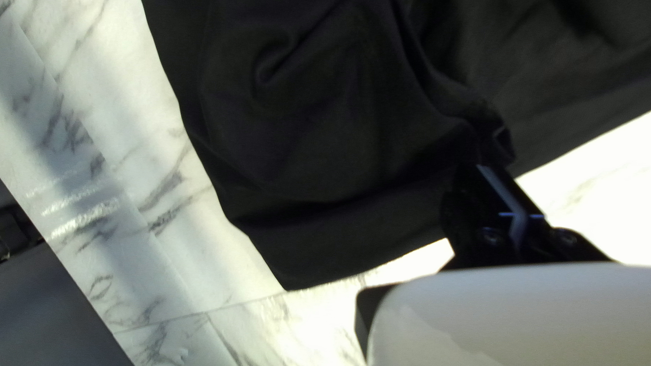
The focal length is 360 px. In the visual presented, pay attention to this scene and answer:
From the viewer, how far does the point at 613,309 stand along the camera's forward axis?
0.07 m

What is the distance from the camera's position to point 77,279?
1.370ft

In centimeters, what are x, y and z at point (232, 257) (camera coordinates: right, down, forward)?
(-8.4, 5.7, 32.8)

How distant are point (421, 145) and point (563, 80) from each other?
0.08 metres

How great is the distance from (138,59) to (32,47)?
10.7 cm

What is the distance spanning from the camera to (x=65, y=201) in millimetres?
373

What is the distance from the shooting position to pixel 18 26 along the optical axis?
30.4cm

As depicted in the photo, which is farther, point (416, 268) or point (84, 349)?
point (84, 349)

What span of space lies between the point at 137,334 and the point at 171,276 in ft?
0.38

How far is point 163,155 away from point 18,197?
21.3 cm

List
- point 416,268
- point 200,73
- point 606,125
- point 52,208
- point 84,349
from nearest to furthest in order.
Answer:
point 606,125 → point 200,73 → point 416,268 → point 52,208 → point 84,349

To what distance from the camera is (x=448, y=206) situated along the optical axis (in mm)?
142

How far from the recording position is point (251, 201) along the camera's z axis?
26.8 centimetres

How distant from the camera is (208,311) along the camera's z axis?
0.37 metres

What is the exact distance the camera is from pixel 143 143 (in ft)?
1.02

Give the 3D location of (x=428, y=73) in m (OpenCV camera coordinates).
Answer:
(0.053, -0.063, 0.195)

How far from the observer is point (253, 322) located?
0.35 meters

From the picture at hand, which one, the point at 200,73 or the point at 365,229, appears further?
the point at 365,229

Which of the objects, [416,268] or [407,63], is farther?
[416,268]

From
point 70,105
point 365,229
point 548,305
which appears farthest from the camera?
point 70,105

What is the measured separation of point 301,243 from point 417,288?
18.9cm

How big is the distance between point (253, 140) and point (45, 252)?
1.175 feet

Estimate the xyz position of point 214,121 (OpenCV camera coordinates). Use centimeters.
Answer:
(-7.0, -4.5, 23.0)
